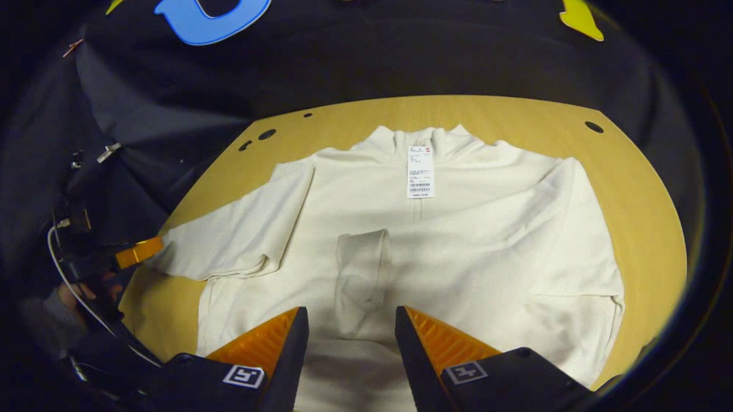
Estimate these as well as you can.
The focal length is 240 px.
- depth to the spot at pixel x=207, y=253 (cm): 30.5
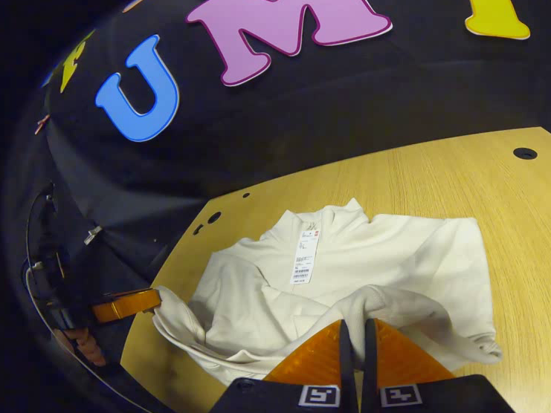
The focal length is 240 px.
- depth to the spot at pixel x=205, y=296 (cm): 41.7
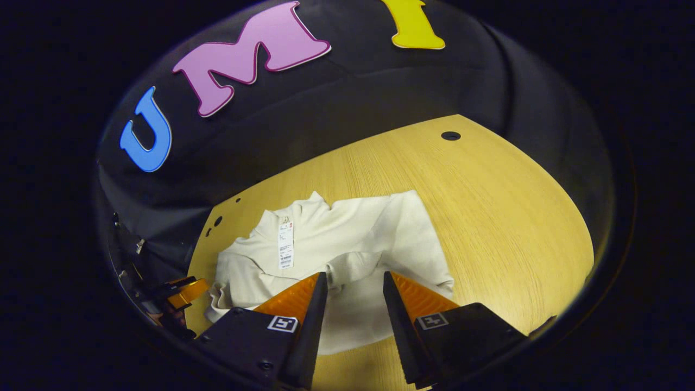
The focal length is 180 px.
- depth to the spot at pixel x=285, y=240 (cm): 32.4
